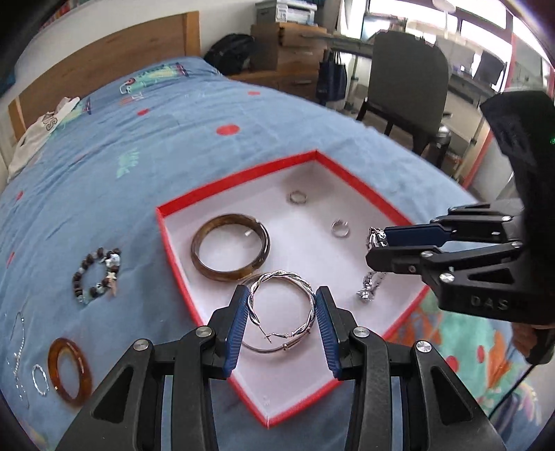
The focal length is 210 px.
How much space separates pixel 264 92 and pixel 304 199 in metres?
0.528

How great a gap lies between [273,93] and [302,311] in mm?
661

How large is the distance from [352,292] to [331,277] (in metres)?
0.025

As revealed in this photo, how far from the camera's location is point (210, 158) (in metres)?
0.295

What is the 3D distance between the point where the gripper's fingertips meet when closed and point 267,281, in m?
0.054

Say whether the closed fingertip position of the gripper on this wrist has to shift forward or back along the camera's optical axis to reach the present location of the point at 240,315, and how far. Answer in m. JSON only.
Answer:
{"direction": "back", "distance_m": 0.039}

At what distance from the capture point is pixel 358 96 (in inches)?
56.80

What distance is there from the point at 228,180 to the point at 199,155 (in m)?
0.134

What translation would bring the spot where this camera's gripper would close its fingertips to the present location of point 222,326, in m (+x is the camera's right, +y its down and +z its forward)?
(-0.024, 0.002, -0.051)

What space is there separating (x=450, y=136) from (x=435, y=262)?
125.0cm

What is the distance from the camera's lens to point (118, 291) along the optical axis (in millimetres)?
155

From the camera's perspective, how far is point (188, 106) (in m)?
0.465

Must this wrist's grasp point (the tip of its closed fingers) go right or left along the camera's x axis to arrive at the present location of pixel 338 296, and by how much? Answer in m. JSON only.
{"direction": "right", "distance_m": 0.049}

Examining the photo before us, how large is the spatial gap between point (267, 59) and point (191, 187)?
158.9 centimetres

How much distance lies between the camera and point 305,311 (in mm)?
168

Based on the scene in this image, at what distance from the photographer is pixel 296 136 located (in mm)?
339

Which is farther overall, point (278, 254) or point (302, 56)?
point (302, 56)

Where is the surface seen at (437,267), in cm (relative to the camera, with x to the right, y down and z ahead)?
(8.2, 1.7, 9.1)

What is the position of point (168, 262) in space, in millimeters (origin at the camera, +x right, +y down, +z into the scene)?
(-106, 25, 179)

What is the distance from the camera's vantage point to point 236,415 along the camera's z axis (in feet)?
0.363

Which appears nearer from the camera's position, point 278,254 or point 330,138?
point 278,254

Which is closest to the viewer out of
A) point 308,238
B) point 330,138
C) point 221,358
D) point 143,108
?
point 221,358

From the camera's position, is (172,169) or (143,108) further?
(143,108)

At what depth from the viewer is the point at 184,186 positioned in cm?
25.1

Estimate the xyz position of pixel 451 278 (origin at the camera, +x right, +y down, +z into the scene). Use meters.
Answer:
(0.080, 0.020, 0.076)

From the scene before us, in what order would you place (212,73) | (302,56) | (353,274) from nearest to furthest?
(353,274) < (212,73) < (302,56)

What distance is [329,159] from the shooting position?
243 mm
